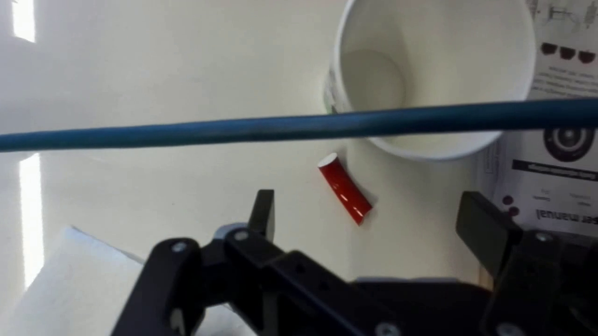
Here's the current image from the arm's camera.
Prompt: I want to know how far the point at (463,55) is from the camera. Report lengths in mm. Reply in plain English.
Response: The range from the camera to the point at (463,55) is 189 millimeters.

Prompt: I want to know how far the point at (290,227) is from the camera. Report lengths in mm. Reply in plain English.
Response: The range from the camera to the point at (290,227) is 256 millimeters.

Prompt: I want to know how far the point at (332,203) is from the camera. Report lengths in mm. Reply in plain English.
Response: The range from the camera to the point at (332,203) is 259 millimeters.

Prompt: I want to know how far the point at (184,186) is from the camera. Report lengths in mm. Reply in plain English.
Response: The range from the camera to the point at (184,186) is 244 millimeters.

